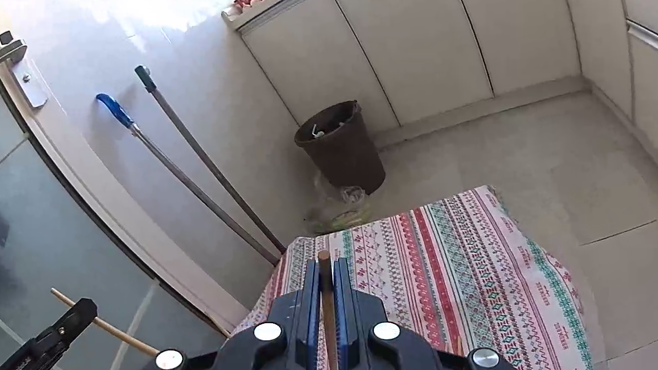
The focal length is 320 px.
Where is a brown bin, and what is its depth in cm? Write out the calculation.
Pixel: (345, 153)
Opposite edges: (314, 163), (372, 141)
Span in the image = sqrt((372 - 314)**2 + (163 - 141)**2) = 62 px
Actual span ~ 21.4 cm
Depth = focal length * actual span / span in the image = 320 * 21.4 / 62 = 110.5 cm
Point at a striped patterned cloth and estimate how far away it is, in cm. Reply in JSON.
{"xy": [453, 271], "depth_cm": 44.4}
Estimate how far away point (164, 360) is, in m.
0.064
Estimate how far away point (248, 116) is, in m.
1.058
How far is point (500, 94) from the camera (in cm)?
103.1
